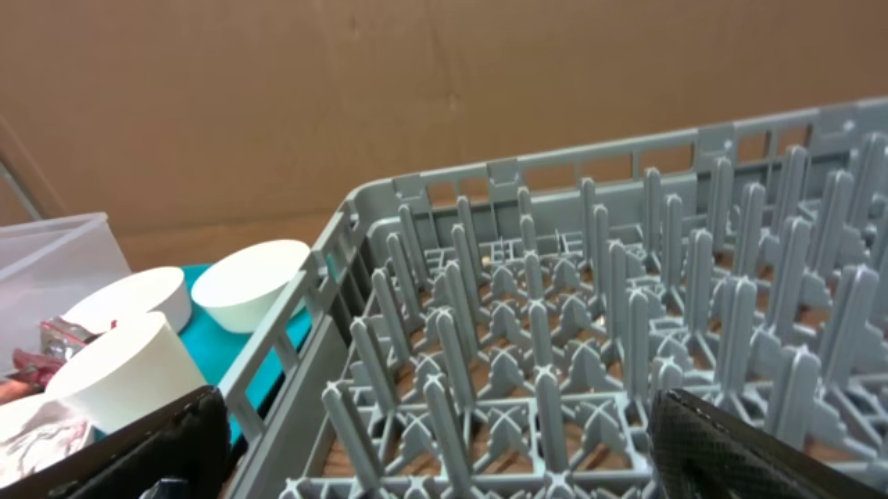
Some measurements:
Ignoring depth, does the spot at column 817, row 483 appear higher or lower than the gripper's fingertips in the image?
lower

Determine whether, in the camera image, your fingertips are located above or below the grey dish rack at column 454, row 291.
below

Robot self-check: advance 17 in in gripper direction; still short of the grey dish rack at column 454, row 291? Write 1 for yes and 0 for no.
0

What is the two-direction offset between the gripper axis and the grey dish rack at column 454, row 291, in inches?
0.3 in right / 3.3 in down

